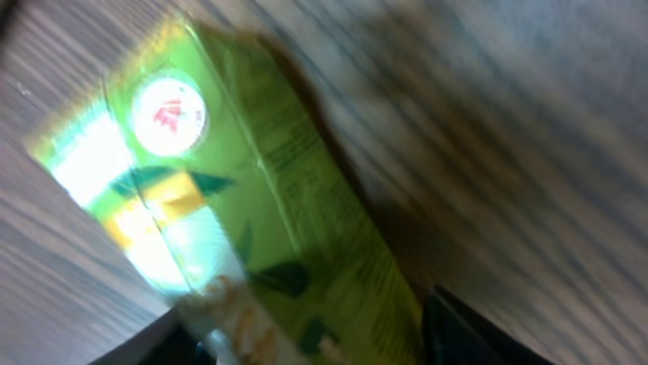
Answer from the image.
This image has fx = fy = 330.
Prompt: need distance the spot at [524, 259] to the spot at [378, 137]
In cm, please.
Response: 6.0 cm

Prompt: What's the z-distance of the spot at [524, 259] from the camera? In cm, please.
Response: 10.2 cm

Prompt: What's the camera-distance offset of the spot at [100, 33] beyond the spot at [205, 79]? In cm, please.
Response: 4.9 cm

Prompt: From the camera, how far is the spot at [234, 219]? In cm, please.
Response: 6.4 cm

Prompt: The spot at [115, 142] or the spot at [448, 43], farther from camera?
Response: the spot at [448, 43]

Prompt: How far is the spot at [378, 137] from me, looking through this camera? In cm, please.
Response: 10.0 cm

